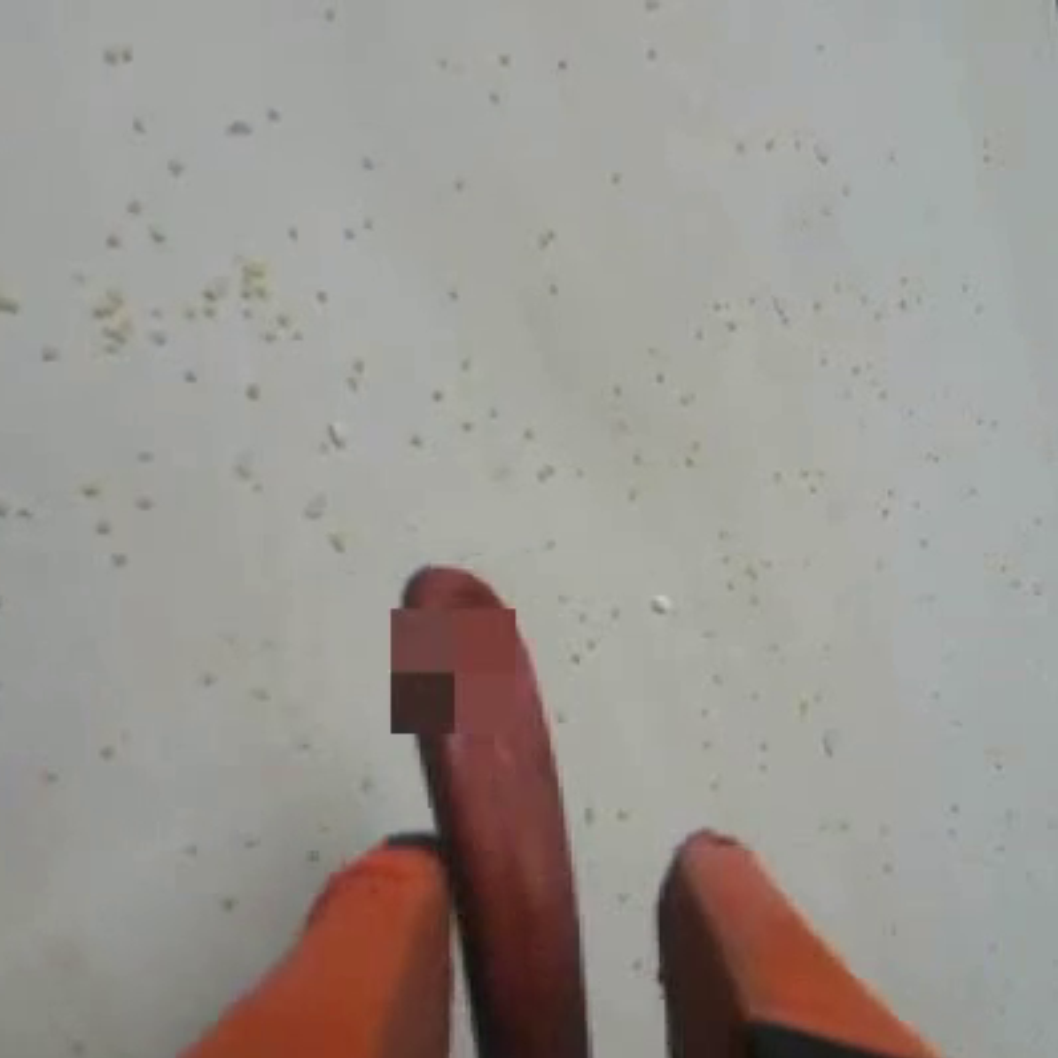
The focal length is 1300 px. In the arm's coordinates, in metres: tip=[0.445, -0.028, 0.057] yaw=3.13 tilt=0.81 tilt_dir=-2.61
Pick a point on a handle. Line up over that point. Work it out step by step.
Handle: pixel (519, 987)
Spot straight below the gripper: (532, 916)
Gap right in the picture: about -0.001 m
Gap up in the picture: about -0.006 m
Picture right, in the arm's axes = (cos(yaw), sin(yaw)) = (cos(3.13), sin(3.13)) = (-1.000, 0.012)
Picture up, in the arm's axes = (-sin(yaw), cos(yaw)) = (-0.012, -1.000)
Move = gap right * picture right + gap up * picture up = -0.001 * (-1.000, 0.012) + (-0.006) * (-0.012, -1.000) = (0.001, 0.006) m
New position = tip + move = (0.445, -0.028) + (0.001, 0.006) = (0.446, -0.022) m
Distance to move = sqrt(0.001^2 + 0.006^2) = 0.006 m
Lined up already (within 0.02 m)? 0.006 < 0.02, so yes
